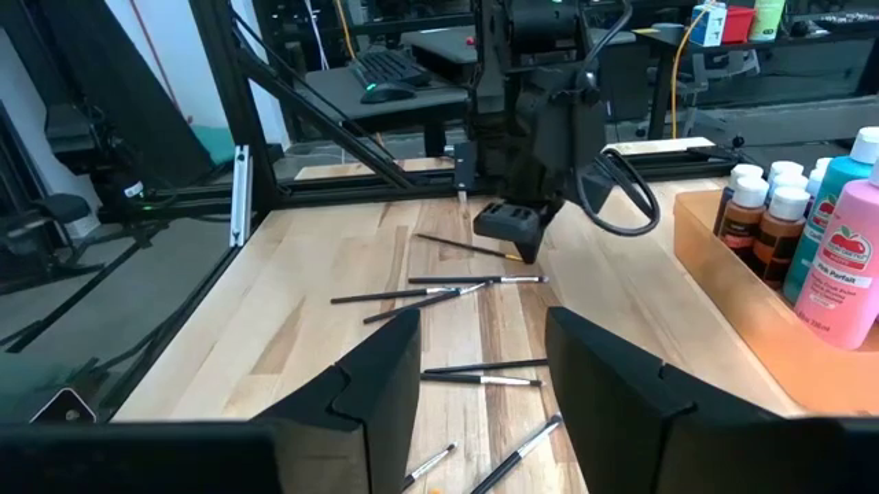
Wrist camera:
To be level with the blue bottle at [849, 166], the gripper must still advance 256 mm.
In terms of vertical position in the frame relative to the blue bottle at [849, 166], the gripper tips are further down.
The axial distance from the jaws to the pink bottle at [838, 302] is 214 mm.
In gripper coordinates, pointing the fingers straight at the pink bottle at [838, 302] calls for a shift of 296 mm to the right and 108 mm down.
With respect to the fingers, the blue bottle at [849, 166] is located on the right.
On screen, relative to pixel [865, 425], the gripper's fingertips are higher.
